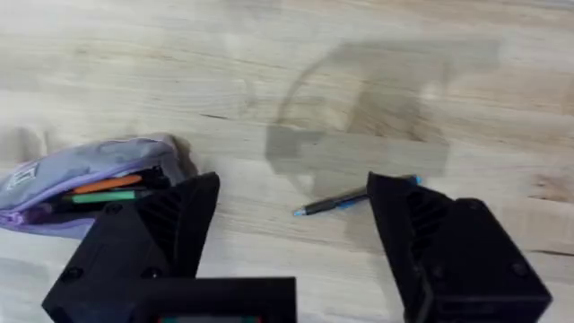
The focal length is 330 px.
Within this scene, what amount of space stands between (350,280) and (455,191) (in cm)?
15.9

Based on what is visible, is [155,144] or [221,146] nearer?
[155,144]

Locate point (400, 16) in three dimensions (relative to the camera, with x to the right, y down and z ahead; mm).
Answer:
(112, -143, 335)

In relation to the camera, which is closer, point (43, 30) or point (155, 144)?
point (155, 144)

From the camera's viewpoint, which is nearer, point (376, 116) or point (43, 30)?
point (376, 116)

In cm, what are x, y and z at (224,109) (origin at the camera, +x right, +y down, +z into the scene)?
(-7.6, -5.4, 37.4)

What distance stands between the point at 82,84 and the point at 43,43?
0.065 meters

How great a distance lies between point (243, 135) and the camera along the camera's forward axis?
0.377 meters

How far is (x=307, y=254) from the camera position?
1.299 ft

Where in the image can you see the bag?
(90,183)

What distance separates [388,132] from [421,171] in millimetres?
57

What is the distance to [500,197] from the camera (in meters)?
0.355

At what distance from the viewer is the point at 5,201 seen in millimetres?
326

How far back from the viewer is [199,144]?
1.266 feet

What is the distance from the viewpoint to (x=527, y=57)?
0.328 metres

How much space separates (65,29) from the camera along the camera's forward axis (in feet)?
1.244

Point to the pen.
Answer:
(353, 197)

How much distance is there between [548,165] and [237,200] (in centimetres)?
34.1

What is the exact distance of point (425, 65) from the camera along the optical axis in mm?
340
